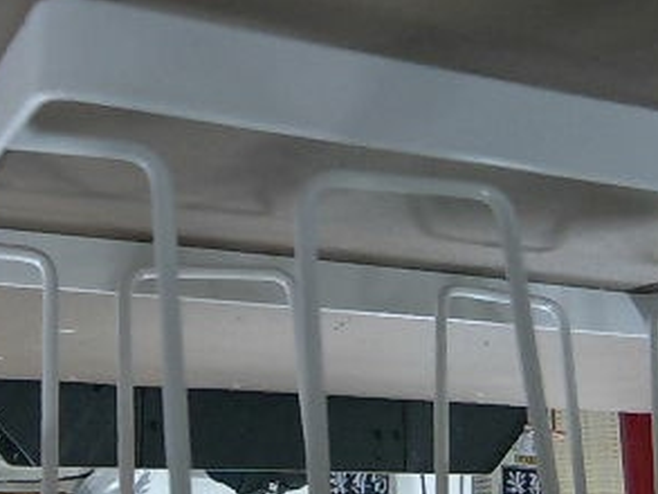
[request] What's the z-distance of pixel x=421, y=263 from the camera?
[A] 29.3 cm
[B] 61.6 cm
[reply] [A]
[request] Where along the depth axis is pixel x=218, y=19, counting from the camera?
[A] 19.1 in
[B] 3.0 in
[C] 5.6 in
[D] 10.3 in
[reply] [C]
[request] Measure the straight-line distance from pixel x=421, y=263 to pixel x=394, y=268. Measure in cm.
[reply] 0.9 cm.
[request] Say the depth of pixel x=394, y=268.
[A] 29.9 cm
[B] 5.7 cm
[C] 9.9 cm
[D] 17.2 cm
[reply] [A]
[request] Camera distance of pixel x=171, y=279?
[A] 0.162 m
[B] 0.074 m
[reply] [A]
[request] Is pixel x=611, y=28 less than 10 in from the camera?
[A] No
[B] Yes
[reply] [B]
